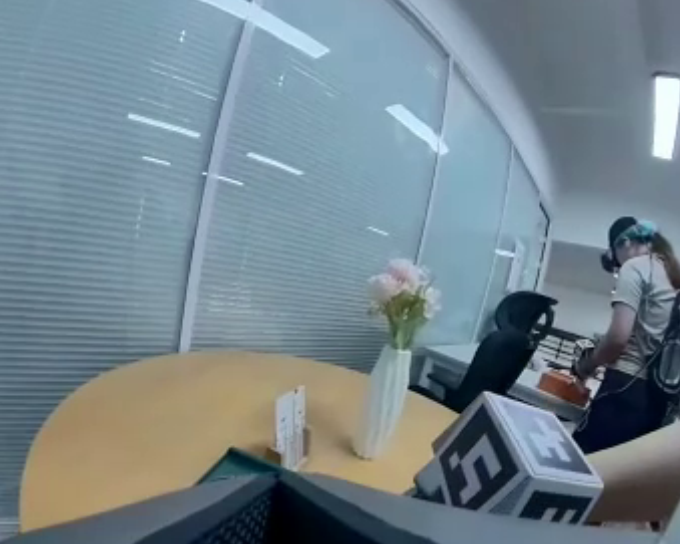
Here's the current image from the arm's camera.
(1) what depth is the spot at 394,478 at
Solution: Around 459 mm.
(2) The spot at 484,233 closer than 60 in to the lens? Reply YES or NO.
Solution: NO
